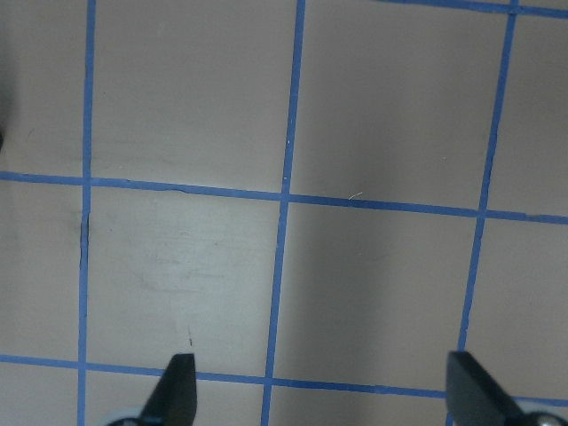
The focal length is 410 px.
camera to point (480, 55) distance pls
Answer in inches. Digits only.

18.8

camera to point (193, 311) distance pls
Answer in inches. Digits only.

20.4

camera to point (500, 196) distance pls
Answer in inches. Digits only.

19.6

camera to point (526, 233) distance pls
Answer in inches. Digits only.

19.9

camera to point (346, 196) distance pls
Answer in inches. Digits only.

19.7

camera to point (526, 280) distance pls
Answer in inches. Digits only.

20.1

